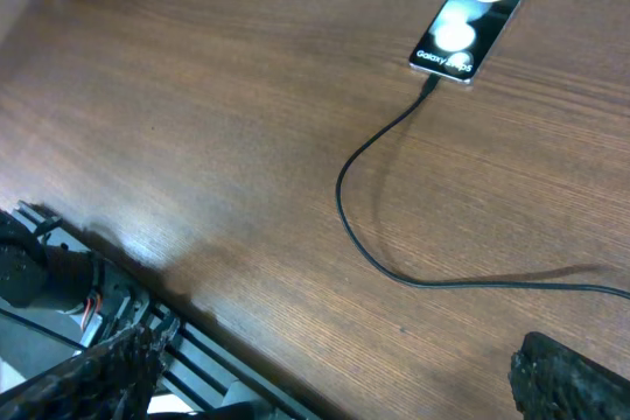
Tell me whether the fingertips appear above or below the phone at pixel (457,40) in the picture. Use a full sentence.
The fingertips appear below the phone at pixel (457,40) in the picture.
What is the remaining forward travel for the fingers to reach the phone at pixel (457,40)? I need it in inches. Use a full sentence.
The phone at pixel (457,40) lies ahead of the gripper tips, along the gripper axis, by 13.7 inches.
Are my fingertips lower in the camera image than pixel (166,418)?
No.
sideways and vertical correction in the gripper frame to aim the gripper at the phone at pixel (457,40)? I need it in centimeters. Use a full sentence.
The alignment correction needed for the phone at pixel (457,40) in the gripper's own frame is 11.8 centimeters to the right and 6.8 centimeters up.
